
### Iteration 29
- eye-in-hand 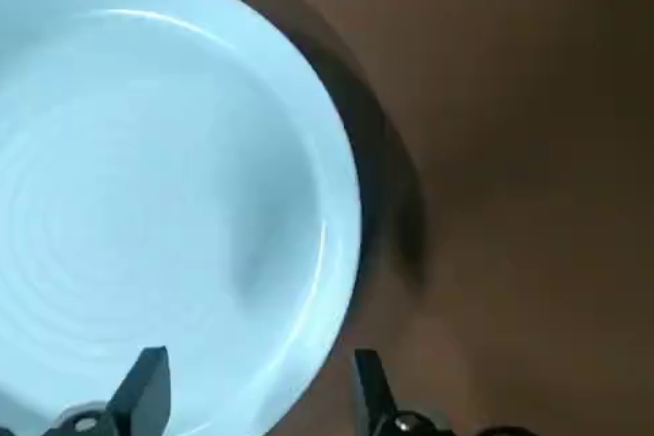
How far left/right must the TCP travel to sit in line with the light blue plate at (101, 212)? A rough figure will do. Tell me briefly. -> Just about 6 centimeters to the left.

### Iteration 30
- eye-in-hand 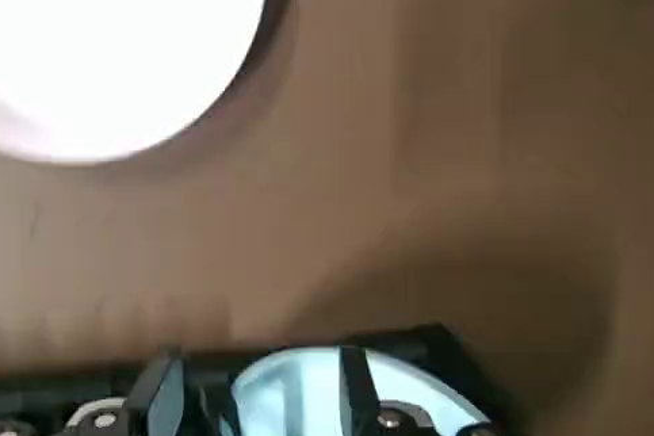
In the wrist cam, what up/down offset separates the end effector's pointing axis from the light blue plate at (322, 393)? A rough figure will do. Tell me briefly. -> About 7 centimeters down.
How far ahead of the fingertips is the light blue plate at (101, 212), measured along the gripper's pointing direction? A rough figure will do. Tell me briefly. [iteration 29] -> Around 4 centimeters forward.
